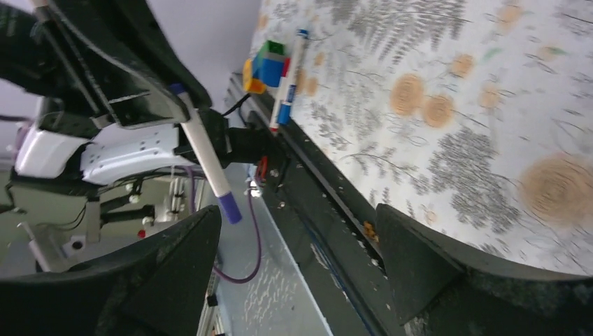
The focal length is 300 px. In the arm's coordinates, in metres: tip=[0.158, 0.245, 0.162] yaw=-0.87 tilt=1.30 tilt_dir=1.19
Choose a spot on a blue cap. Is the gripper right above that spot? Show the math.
Blue cap: at (227, 202)
Where the gripper would land: (479, 208)
Gap right in the picture ≈ -0.113 m
Gap up in the picture ≈ 0.007 m
Picture right, in the arm's axes = (cos(yaw), sin(yaw)) = (cos(-0.87), sin(-0.87)) = (0.645, -0.764)
Picture up, in the arm's axes = (-sin(yaw), cos(yaw)) = (0.764, 0.645)
Move = gap right × picture right + gap up × picture up = -0.113 × (0.645, -0.764) + 0.007 × (0.764, 0.645) = (-0.068, 0.091) m
Target = tip + move = (0.158, 0.245) + (-0.068, 0.091) = (0.090, 0.336) m
Length of the move = √((-0.068)² + 0.091²) = 0.114 m
Lined up (within 0.02 m)? 0.114 ≥ 0.02, so no
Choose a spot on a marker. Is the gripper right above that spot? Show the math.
Marker: at (194, 129)
Where the gripper would land: (479, 208)
Gap right in the picture ≈ -0.092 m
Gap up in the picture ≈ 0.058 m
Picture right, in the arm's axes = (cos(yaw), sin(yaw)) = (cos(-0.87), sin(-0.87)) = (0.645, -0.764)
Picture up, in the arm's axes = (-sin(yaw), cos(yaw)) = (0.764, 0.645)
Move = gap right × picture right + gap up × picture up = -0.092 × (0.645, -0.764) + 0.058 × (0.764, 0.645) = (-0.015, 0.108) m
Target = tip + move = (0.158, 0.245) + (-0.015, 0.108) = (0.143, 0.353) m
Length of the move = √((-0.015)² + 0.108²) = 0.109 m
Lined up (within 0.02 m)? 0.109 ≥ 0.02, so no
